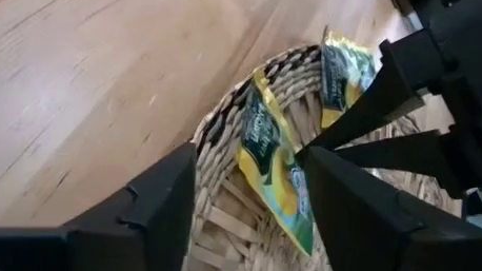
Query: How much farther forward along the gripper's pointing direction is the yellow sachet at pixel (x=273, y=163) than the fingertips? Use a full sentence.
Result: Moving straight along its axis, the tool tip reaches the level of the yellow sachet at pixel (x=273, y=163) after 5.2 cm.
Query: In the wrist camera's image, what's the vertical gap between the yellow sachet at pixel (x=273, y=163) and the gripper's pointing direction? Use a full sentence.
Result: According to the wrist camera, the yellow sachet at pixel (x=273, y=163) sits relative to the claw's center line at 3.1 cm down.
Query: Lateral offset, tool tip to the yellow sachet at pixel (x=273, y=163)? Use a full sentence.
Result: The lateral move that lines the hand up with the yellow sachet at pixel (x=273, y=163) is 1.2 cm right.
